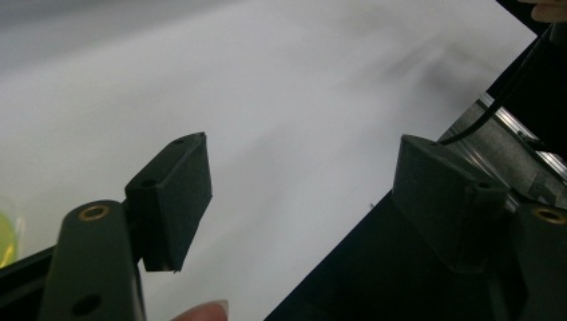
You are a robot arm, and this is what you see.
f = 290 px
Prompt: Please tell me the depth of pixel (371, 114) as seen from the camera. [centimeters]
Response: 24.1

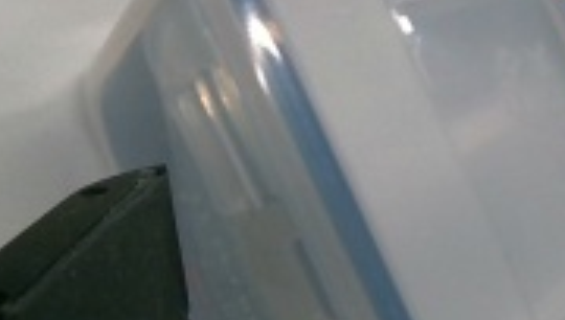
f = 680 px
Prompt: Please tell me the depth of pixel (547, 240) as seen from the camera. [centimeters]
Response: 10.6

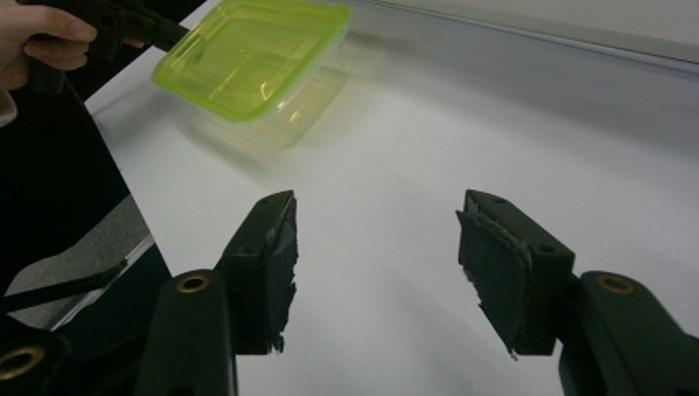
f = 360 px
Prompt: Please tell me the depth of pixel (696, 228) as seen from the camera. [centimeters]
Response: 14.2

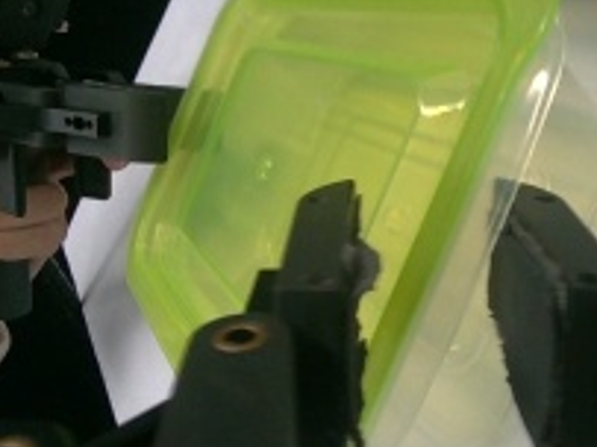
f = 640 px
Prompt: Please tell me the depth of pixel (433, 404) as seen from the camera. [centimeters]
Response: 15.7

